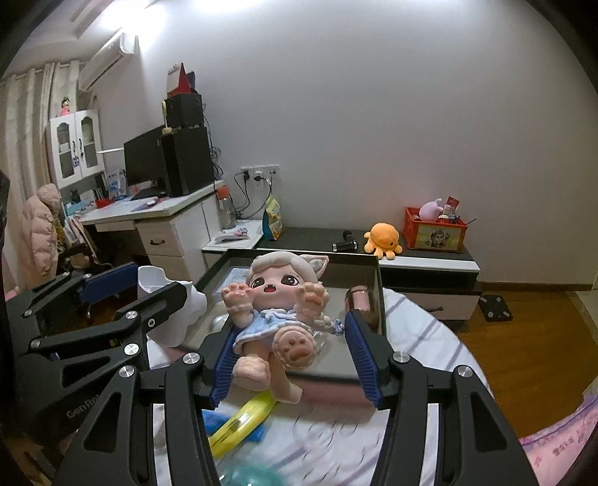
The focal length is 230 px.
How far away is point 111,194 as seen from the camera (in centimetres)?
163.3

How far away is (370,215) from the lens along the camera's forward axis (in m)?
1.277

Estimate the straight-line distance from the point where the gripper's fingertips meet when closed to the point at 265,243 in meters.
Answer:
1.143

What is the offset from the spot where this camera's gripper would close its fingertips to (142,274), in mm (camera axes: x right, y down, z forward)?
(-122, -23, 26)

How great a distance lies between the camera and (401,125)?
3.203 feet

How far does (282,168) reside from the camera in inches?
49.73

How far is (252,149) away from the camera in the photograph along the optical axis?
124.5 centimetres

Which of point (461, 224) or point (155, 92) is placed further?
point (155, 92)

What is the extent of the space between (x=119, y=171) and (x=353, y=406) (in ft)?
7.714

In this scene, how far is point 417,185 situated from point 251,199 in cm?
99.5

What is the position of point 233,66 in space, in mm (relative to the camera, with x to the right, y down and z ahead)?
(-362, -1131, 988)

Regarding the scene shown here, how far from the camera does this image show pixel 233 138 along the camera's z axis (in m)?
1.231

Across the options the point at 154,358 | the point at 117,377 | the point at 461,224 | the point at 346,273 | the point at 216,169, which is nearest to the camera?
the point at 117,377

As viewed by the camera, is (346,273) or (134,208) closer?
(346,273)

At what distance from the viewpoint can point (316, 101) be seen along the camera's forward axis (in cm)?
102.4

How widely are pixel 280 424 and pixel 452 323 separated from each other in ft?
4.303

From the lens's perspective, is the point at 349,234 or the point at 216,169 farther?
the point at 216,169

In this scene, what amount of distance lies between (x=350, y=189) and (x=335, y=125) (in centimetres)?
37.2

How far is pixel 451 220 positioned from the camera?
102.0cm

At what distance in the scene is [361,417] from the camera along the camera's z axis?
19.5 centimetres

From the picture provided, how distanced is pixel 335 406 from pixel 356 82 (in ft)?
4.319

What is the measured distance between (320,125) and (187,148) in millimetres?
730

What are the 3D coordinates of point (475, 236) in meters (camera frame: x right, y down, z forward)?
(1.163, -0.128, 1.139)

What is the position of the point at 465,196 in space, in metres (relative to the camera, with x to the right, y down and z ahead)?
(1.008, -0.358, 1.048)

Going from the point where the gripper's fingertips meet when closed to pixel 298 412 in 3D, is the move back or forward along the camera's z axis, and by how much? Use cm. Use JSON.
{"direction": "forward", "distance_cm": 8.2}

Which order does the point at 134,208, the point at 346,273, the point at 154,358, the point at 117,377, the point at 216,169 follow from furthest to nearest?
the point at 216,169 → the point at 134,208 → the point at 346,273 → the point at 154,358 → the point at 117,377

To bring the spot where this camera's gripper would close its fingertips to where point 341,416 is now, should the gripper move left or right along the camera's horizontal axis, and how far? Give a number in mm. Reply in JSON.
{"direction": "right", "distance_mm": 49}
